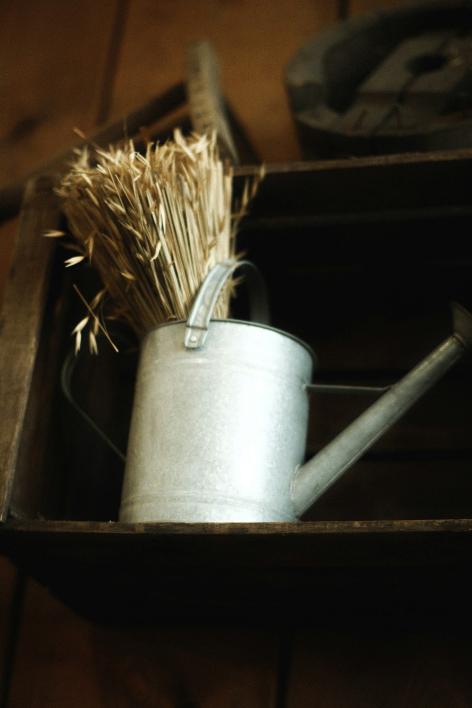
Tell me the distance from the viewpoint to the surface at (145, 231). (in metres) Roughly 1.081 metres from the viewpoint.
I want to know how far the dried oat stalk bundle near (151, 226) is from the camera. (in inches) Looks like 42.6 inches.
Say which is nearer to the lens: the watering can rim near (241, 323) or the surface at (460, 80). The watering can rim near (241, 323) is closer.
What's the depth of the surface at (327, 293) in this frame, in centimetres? The depth is 129.7 centimetres.
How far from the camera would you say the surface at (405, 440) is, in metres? About 1.225 metres from the camera.
